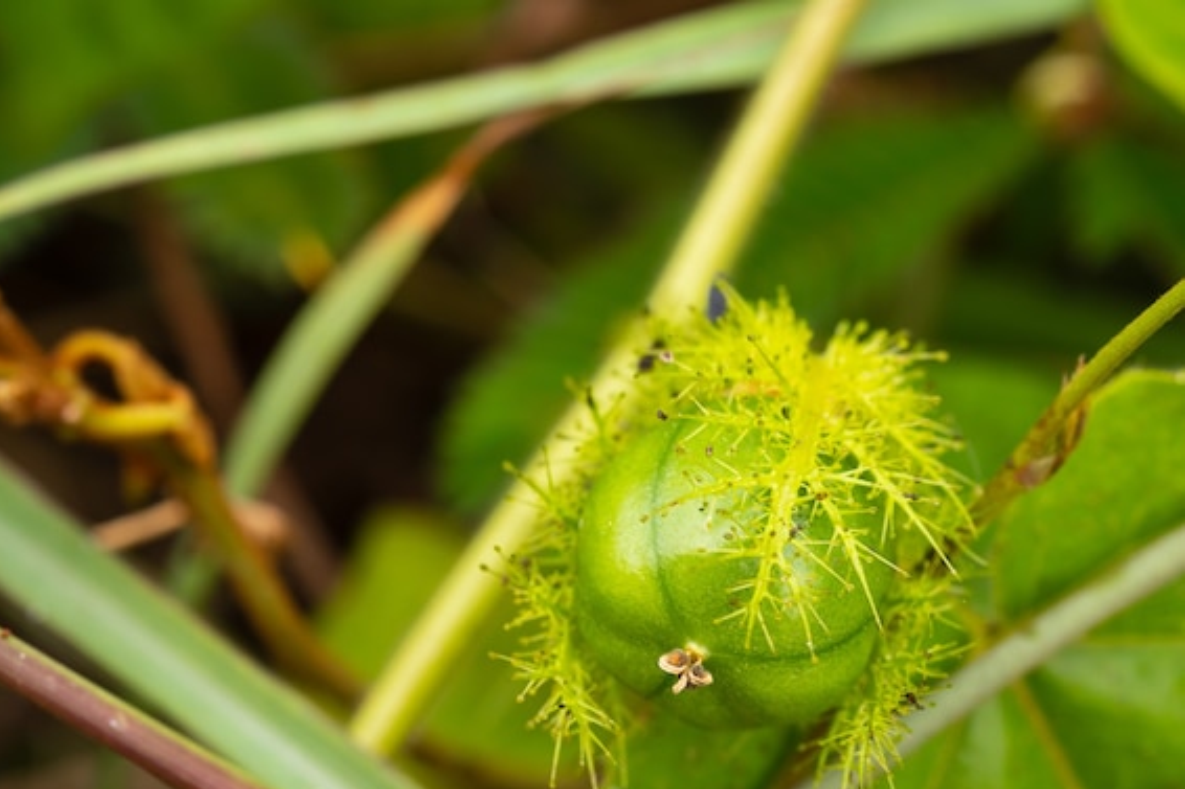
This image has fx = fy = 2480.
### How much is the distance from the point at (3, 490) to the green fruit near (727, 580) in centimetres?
7.5

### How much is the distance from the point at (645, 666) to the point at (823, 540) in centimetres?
1.4

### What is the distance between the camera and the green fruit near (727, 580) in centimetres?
15.2

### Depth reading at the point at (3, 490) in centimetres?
20.2

